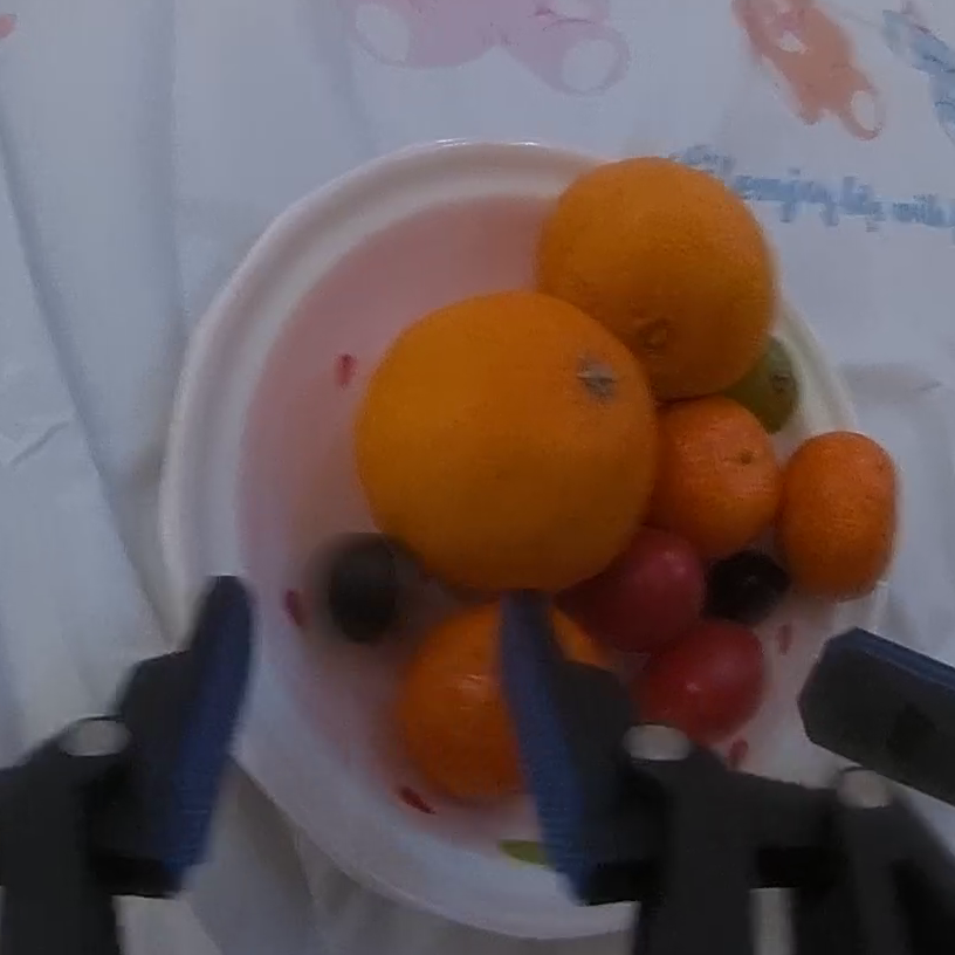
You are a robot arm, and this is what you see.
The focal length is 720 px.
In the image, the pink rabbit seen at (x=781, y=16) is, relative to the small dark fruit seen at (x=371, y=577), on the right.
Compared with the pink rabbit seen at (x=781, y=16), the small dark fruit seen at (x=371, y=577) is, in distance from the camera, closer.
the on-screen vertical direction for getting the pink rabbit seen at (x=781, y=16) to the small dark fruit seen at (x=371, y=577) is down
